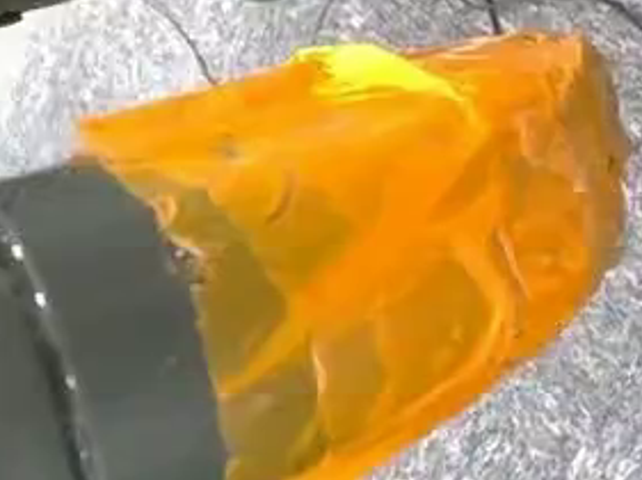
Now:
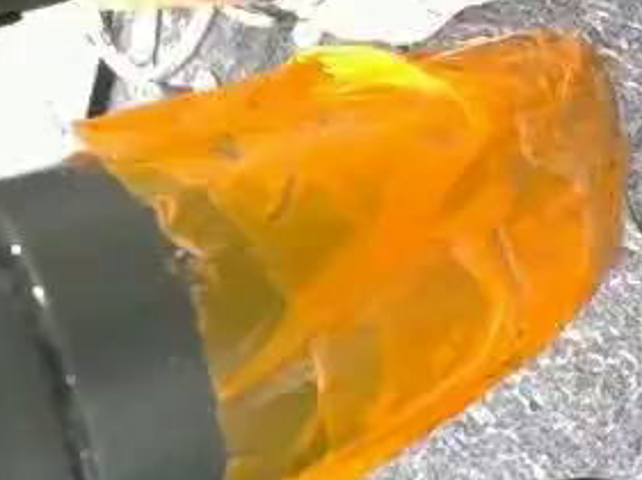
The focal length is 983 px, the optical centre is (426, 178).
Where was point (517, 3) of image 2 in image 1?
out of view
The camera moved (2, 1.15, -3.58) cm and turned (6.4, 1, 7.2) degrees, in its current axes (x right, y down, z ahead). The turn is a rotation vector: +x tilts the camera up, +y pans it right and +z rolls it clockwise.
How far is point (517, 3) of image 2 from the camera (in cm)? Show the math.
Same point in image 1: out of view, so can't triangulate
Estimated depth ≈ 75.9 cm
